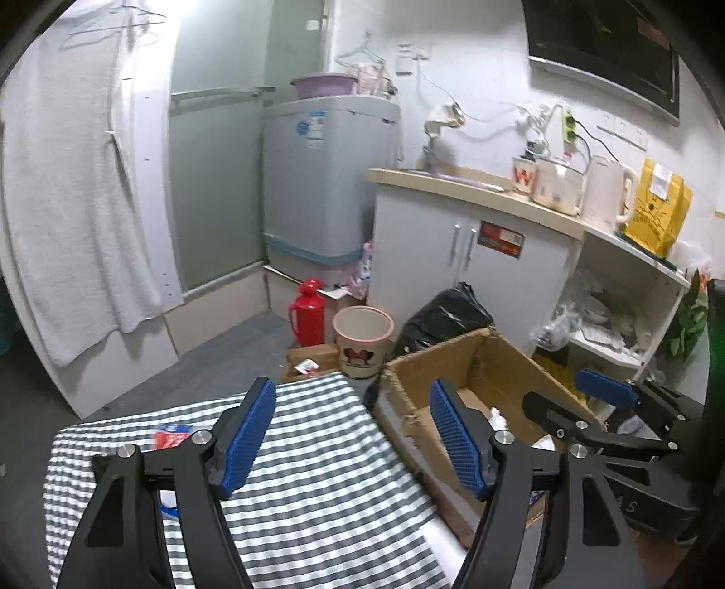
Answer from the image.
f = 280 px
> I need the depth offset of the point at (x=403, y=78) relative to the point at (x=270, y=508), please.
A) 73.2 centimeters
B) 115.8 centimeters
A
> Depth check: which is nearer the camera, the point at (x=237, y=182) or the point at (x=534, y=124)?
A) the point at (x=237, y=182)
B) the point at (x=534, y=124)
B
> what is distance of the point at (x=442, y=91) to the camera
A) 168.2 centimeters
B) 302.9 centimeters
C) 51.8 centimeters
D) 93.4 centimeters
D
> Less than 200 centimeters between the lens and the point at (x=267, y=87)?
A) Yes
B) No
A
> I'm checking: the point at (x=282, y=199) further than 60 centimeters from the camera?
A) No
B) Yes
B
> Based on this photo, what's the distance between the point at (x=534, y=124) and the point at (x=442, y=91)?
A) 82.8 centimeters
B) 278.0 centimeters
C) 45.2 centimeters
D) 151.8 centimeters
C
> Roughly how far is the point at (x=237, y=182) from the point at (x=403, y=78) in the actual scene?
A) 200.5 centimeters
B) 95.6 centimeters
B
